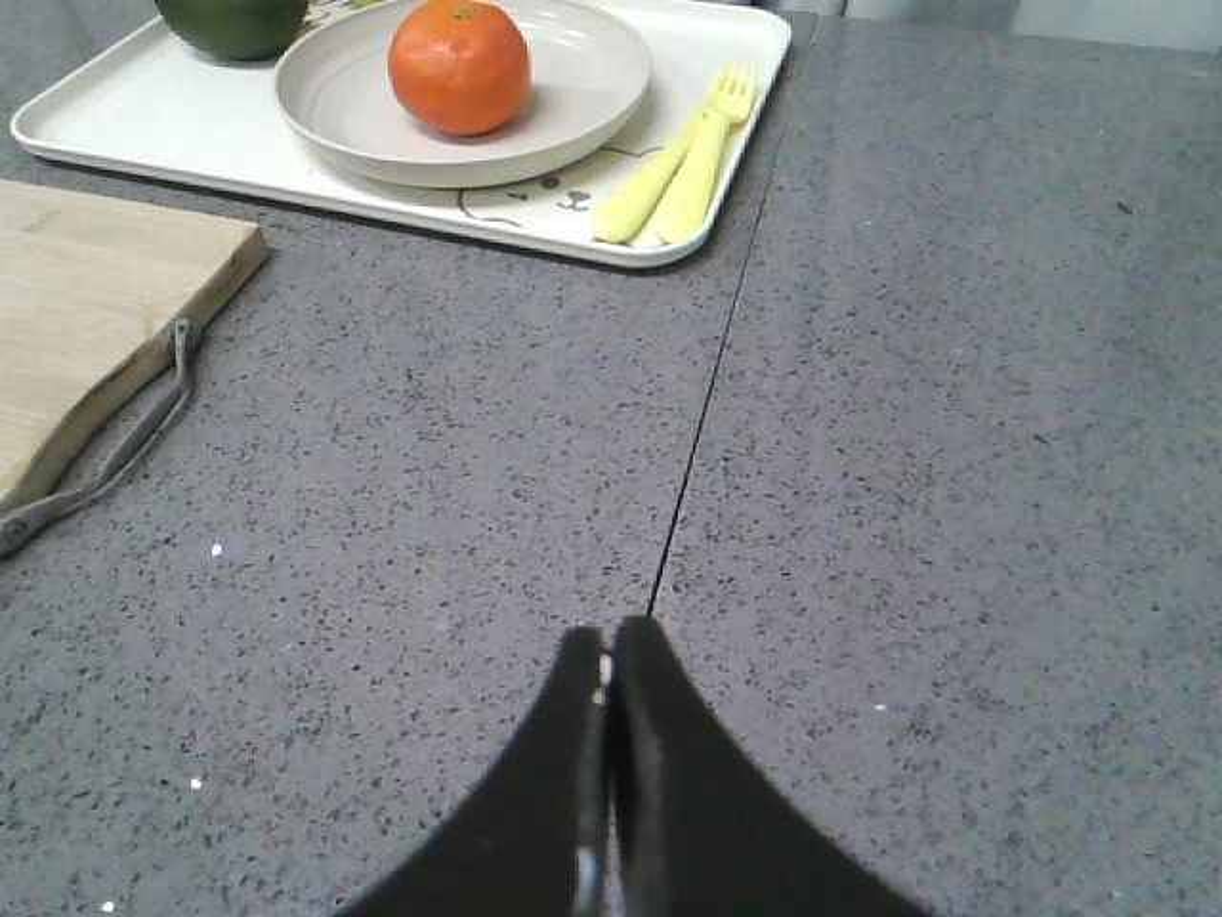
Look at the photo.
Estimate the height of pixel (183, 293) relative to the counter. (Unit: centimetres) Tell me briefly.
Its height is 1.8 cm.
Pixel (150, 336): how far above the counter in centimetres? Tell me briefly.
It's 1.7 cm up.
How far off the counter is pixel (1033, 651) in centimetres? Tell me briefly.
Its height is 0.0 cm.
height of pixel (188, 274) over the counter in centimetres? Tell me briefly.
Its height is 1.7 cm.
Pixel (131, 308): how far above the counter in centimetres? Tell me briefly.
It's 1.7 cm up.
